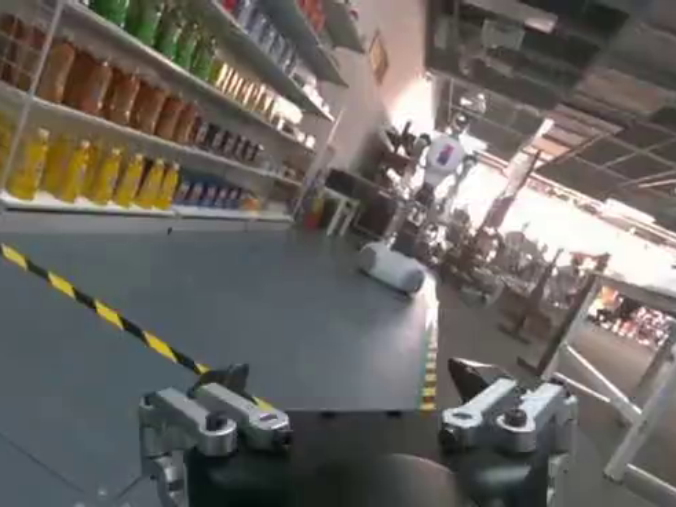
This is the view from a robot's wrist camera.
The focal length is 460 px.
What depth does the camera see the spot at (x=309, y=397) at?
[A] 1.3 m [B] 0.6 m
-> [A] 1.3 m
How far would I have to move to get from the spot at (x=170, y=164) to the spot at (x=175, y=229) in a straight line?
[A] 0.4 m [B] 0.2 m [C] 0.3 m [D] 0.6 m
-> [A] 0.4 m
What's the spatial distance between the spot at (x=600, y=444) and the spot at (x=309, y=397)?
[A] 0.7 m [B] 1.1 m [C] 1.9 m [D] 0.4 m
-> [C] 1.9 m
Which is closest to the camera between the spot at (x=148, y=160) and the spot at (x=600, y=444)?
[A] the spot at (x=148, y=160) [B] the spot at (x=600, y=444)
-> [A] the spot at (x=148, y=160)
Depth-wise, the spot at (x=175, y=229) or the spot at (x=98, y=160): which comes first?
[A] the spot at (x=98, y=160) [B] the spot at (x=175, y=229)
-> [A] the spot at (x=98, y=160)
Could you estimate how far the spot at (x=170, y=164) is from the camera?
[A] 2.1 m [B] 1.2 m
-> [A] 2.1 m
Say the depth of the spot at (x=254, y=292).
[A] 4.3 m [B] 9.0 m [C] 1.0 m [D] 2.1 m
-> [D] 2.1 m
